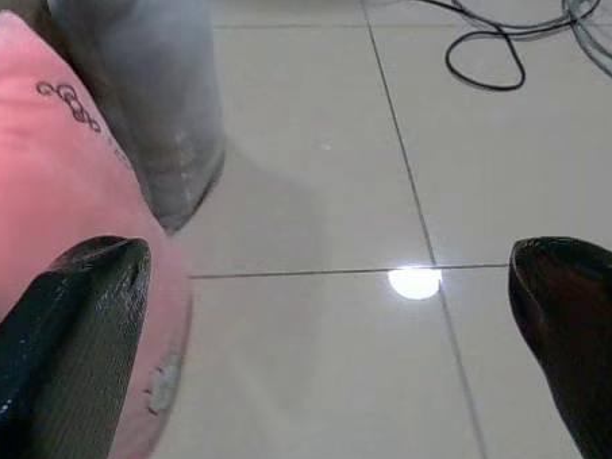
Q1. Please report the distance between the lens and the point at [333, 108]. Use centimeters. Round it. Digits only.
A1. 90

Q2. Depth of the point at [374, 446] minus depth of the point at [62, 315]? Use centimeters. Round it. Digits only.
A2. 53

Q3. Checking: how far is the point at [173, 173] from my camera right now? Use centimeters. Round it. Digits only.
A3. 67

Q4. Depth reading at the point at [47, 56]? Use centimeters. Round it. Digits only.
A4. 41

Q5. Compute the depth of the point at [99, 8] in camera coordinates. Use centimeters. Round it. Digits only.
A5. 47

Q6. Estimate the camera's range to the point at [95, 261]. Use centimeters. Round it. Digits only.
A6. 8

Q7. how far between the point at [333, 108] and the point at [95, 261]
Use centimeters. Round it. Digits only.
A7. 84

